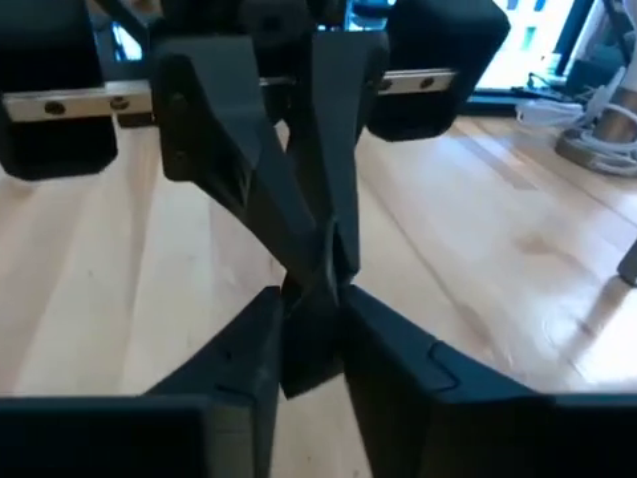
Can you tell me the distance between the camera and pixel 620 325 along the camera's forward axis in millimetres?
287

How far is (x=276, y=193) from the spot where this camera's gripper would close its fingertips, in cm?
3.6

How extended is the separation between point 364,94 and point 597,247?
296 millimetres

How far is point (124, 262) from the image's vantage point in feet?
0.873

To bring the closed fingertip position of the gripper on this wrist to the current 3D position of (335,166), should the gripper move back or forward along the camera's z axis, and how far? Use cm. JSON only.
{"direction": "forward", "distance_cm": 2.1}

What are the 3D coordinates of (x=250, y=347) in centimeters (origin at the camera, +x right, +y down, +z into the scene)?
(-1.2, 1.8, 7.3)

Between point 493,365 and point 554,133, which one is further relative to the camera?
point 554,133

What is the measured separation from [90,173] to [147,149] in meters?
0.260

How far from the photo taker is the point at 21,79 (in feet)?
0.397

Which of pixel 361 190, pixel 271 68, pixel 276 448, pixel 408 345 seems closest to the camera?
pixel 408 345

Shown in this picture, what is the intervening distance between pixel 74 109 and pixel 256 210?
70 millimetres

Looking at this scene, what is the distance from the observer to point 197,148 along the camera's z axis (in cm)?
14.0

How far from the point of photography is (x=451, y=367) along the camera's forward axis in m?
0.067

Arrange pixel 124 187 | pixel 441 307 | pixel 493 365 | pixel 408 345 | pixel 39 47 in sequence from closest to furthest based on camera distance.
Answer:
pixel 408 345, pixel 39 47, pixel 493 365, pixel 441 307, pixel 124 187

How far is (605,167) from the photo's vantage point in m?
0.476

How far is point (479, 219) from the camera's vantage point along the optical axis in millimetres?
370

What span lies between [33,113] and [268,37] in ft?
0.266

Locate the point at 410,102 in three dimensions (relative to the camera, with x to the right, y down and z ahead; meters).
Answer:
(0.038, -0.056, 0.182)

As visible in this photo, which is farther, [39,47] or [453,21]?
[453,21]

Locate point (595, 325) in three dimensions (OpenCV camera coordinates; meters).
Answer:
(0.171, 0.054, 0.284)

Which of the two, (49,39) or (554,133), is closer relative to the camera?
(49,39)

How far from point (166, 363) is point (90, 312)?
5.7cm

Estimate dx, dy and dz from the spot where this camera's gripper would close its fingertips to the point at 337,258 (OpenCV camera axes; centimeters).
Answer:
(0.5, -1.3, 1.2)

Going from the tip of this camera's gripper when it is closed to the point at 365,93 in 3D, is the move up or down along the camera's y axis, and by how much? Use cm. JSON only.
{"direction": "up", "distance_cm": 6.8}

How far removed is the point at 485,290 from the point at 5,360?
0.923 ft

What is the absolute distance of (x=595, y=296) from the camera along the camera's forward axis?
30.7cm

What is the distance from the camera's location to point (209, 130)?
0.131 meters
